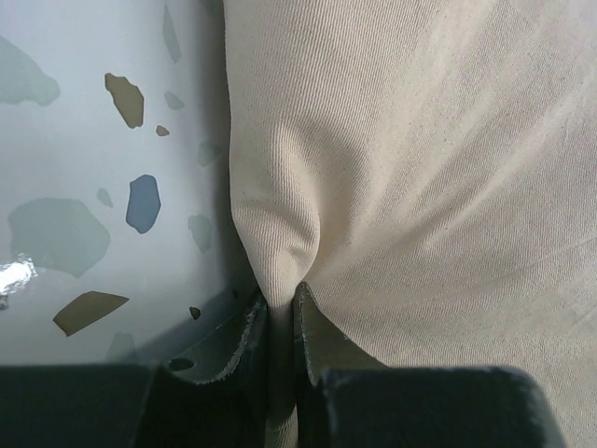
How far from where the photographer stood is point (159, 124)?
101 millimetres

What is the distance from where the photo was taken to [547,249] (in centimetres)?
15.4

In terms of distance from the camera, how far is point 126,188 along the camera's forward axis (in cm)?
9.1

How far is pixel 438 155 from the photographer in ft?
0.456

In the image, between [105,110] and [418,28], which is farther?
[418,28]

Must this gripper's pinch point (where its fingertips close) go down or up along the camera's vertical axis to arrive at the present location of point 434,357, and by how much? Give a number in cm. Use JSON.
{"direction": "down", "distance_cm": 3.1}

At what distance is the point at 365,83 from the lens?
0.353 ft

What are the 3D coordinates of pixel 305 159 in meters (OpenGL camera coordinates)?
(0.000, 0.021, -0.110)

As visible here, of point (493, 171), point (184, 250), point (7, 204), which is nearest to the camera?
point (7, 204)

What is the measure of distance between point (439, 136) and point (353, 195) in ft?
0.149

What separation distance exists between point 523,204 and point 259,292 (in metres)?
0.116

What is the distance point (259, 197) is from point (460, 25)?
94 millimetres

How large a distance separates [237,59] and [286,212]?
4.5 centimetres

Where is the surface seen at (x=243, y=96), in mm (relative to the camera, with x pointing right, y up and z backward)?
(-17, 37, -102)

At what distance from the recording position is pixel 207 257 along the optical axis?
0.403ft

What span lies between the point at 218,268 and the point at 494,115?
4.80 inches

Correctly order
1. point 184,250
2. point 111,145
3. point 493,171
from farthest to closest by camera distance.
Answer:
point 493,171 > point 184,250 > point 111,145

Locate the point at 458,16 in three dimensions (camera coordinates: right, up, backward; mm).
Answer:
(53, 73, -125)

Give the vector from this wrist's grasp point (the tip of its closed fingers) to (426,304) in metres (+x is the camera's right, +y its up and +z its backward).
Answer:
(0.059, -0.008, -0.003)

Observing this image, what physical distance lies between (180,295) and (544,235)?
14.8 cm

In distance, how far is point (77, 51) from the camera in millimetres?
78

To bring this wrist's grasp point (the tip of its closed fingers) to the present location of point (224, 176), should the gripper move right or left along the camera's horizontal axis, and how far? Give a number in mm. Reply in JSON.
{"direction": "left", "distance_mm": 21}

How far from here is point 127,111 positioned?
91 mm

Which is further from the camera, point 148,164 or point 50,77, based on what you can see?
point 148,164

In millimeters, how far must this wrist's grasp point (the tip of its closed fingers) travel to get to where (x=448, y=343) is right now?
74

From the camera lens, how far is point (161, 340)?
0.337 ft
